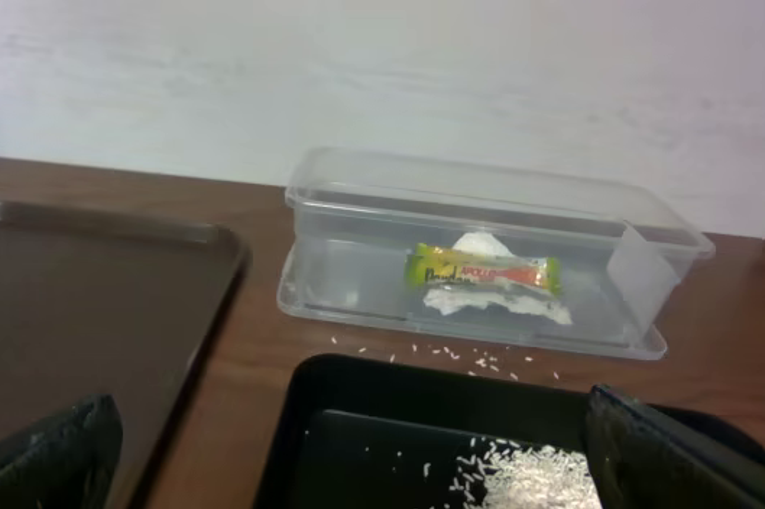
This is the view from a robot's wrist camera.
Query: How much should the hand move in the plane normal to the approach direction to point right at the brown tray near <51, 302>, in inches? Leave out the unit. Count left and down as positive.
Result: 9.2, 4.6
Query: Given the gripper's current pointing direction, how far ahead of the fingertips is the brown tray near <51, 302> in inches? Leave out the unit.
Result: 9.9
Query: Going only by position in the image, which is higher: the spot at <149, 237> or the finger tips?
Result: the spot at <149, 237>
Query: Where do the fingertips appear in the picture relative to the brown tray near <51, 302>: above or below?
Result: below
